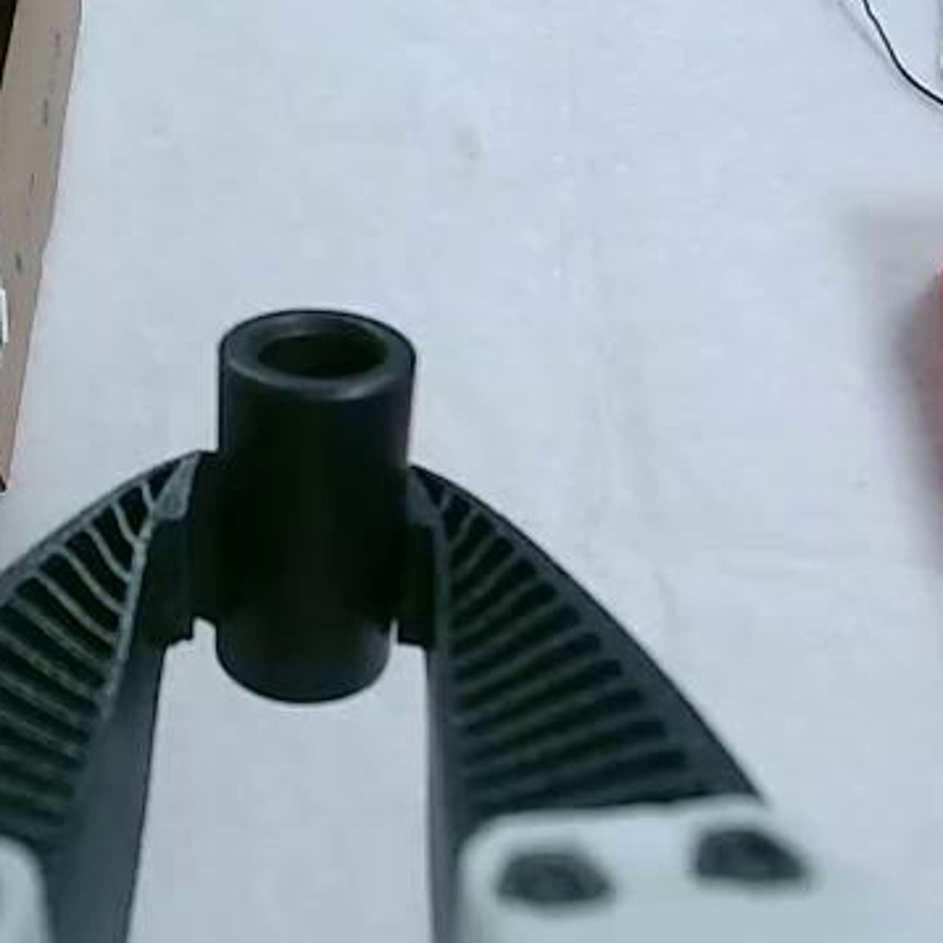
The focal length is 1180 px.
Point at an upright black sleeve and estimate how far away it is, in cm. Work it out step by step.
Pixel: (314, 430)
Edge pixels: (214, 502), (409, 512)
Apparent span = √((409 − 214)² + (512 − 502)²) = 195 px
Physical span ≈ 2.2 cm
Distance from the camera = focal length × physical span ÷ apparent span = 1180 × 2.2 ÷ 195 = 13.3 cm
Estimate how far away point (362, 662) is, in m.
0.142
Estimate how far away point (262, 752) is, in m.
0.249
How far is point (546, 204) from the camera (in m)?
0.332
